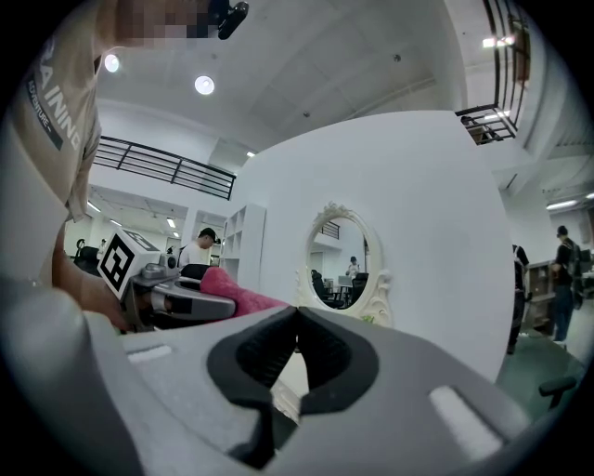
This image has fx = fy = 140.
Input: How far does the camera sit from the cloth at (232, 291)?
(A) 6.9 in (B) 2.7 in (C) 4.3 in
Output: A
Input: distance from camera to the surface at (408, 148)?
(A) 8.6 in (B) 12.2 in (C) 17.3 in (D) 24.5 in
Output: D
Input: What is the distance between the camera and the surface at (287, 153)?
(A) 134.8 in (B) 64.8 in
Output: B
Input: how far past the surface at (213, 276) is the surface at (380, 247), depth-wise
(A) 38.7 in (B) 19.4 in
Output: B
